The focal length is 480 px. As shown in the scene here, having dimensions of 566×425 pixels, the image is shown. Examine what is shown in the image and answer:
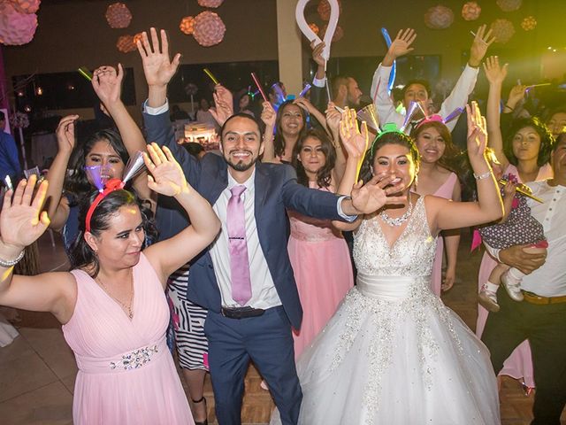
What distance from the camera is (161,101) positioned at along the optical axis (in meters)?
2.48

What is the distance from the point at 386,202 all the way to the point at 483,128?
0.72 metres

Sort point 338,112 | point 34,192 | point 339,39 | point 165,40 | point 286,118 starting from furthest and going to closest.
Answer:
point 339,39
point 286,118
point 338,112
point 165,40
point 34,192

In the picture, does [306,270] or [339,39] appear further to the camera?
[339,39]

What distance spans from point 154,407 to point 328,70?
1110 cm

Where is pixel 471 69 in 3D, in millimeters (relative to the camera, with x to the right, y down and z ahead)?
(1600, -1210, 4082)

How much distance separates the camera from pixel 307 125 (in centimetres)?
445

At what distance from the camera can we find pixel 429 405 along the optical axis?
227 centimetres

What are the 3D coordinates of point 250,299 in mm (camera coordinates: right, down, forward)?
(-173, 467, 2582)

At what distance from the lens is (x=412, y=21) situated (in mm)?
11719

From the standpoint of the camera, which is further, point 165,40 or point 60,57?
point 60,57

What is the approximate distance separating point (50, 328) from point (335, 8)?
4256 millimetres

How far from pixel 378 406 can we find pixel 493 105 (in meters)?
2.14

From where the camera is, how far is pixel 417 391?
7.52 ft

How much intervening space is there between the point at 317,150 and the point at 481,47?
1700 millimetres

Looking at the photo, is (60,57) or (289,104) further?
(60,57)

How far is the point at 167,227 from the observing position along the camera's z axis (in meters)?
2.80

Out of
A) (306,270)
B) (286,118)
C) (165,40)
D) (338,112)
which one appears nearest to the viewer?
(165,40)

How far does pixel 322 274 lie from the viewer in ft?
11.3

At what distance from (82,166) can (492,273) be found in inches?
101

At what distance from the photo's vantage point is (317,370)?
2.61 m

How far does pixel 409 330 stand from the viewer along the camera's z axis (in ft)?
7.89

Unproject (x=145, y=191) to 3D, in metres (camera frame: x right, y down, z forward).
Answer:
(-0.83, -0.13, 2.92)
